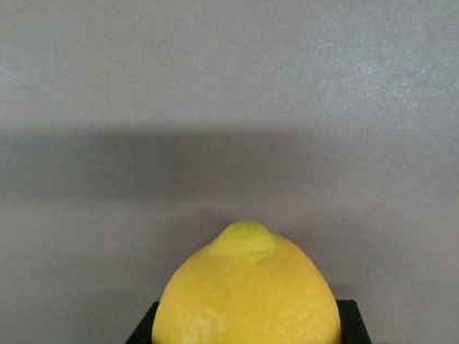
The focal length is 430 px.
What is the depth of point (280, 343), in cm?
12.4
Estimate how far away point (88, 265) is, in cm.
17.8
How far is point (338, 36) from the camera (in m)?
0.166
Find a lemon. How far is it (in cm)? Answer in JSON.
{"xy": [247, 328], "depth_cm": 12.5}
